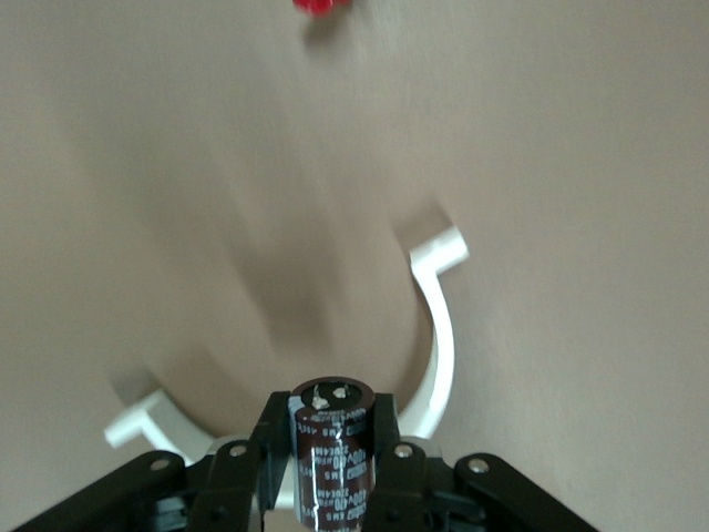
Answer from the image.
depth of point (x=141, y=286): 217 mm
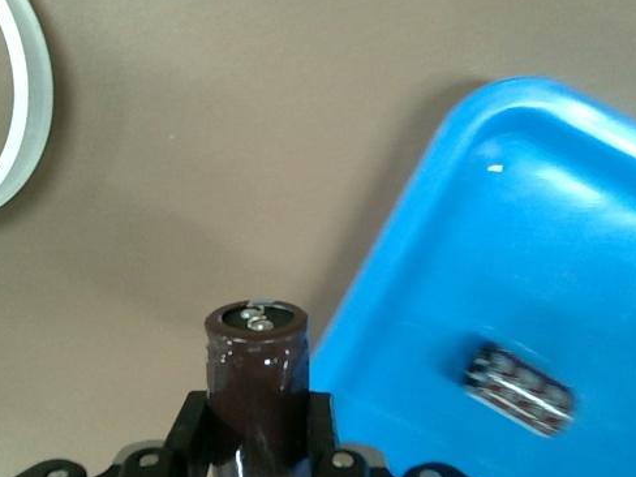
depth of point (x=443, y=133): 223 mm
